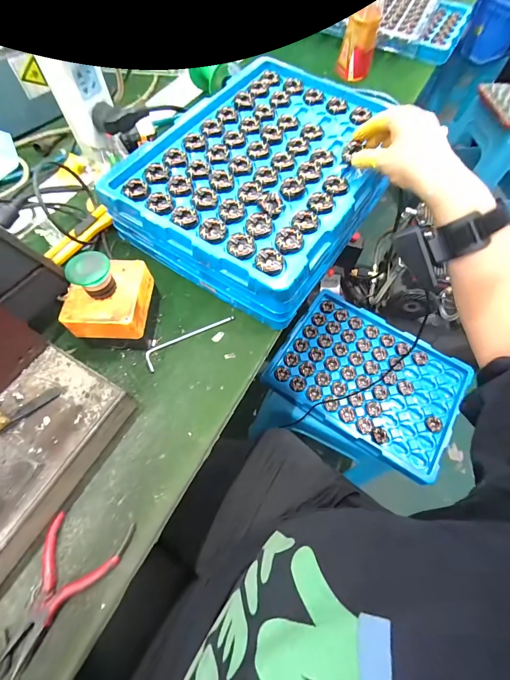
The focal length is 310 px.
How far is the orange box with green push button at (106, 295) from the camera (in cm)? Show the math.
Endpoints: (64, 297), (152, 297)
True span ≈ 9.3 cm
Span in pixels = 152 − 64 = 88 px
Depth = focal length × true span / span in pixels = 310 × 9.3 / 88 = 32.8 cm
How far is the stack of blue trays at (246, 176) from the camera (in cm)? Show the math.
Endpoints: (325, 78), (182, 277)
True span ≈ 34.6 cm
Span in pixels = √((325 − 182)² + (277 − 78)²) = 245 px
Depth = focal length × true span / span in pixels = 310 × 34.6 / 245 = 43.8 cm
